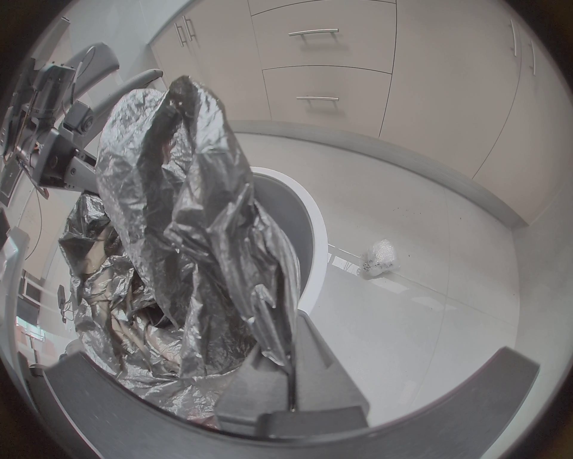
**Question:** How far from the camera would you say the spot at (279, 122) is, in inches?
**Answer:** around 23.9 in

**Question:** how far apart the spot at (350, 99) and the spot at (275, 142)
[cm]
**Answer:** around 40.3 cm

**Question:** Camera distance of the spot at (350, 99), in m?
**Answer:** around 0.386 m

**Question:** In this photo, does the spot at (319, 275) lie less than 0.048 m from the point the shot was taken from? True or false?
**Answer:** false

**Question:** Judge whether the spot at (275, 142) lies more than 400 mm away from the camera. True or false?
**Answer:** true

